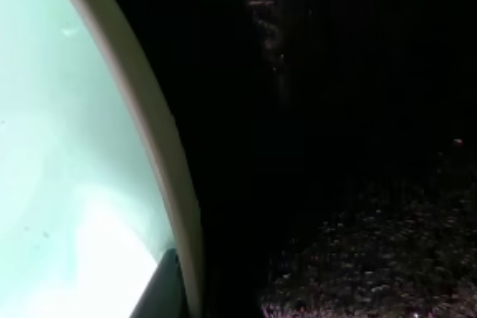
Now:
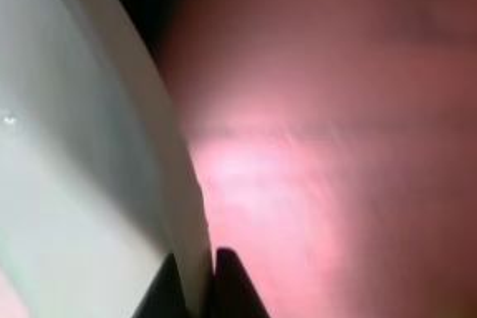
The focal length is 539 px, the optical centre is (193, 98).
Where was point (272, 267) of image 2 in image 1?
out of view
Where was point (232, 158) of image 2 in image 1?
out of view
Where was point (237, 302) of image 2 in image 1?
on the gripper
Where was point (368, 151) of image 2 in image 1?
out of view
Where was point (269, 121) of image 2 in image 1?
out of view
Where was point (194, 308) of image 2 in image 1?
on the gripper
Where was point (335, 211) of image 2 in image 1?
out of view
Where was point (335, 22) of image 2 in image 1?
out of view
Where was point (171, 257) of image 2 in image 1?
on the gripper
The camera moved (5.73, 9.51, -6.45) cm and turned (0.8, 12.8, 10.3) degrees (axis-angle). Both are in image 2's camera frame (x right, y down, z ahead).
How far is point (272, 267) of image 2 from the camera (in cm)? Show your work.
Same point in image 1: out of view, so can't triangulate
Depth ≈ 19.3 cm
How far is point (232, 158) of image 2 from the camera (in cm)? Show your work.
Same point in image 1: out of view, so can't triangulate
Depth ≈ 18.0 cm
